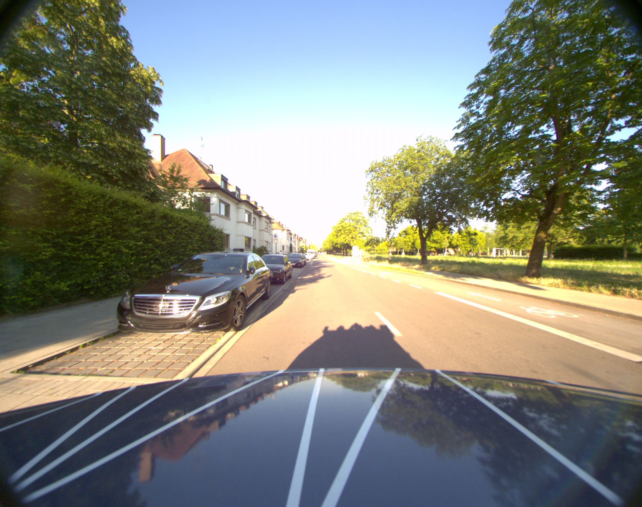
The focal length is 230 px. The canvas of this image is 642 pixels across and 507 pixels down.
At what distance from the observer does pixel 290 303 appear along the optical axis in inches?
290

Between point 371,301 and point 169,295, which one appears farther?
point 371,301

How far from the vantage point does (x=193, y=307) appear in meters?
3.51

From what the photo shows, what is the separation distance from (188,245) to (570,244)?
5259cm

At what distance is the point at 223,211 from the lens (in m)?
24.2

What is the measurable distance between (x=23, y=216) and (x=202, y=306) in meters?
4.21

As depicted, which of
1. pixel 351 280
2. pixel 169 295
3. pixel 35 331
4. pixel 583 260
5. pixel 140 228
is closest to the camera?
pixel 169 295

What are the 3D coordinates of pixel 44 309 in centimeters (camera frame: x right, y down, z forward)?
(-598, 116, 485)

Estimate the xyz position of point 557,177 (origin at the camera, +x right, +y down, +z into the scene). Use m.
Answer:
(8.87, -2.94, 8.49)

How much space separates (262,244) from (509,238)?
37425mm

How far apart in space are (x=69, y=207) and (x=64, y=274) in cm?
154

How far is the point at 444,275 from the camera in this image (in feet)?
43.5

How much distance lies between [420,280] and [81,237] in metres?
12.8

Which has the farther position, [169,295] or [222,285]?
[222,285]

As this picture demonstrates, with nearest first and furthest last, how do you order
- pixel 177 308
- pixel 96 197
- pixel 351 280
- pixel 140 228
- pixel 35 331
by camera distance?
pixel 177 308 → pixel 35 331 → pixel 96 197 → pixel 140 228 → pixel 351 280

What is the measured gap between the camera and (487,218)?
1088 cm

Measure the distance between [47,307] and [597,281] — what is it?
18547mm

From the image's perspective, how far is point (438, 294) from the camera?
315 inches

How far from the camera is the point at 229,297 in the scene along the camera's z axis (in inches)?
162

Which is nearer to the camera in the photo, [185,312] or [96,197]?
[185,312]

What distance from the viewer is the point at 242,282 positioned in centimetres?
496

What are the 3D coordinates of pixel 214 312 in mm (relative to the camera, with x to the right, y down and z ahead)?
(-1737, 914, 3643)

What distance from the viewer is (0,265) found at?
4131 millimetres
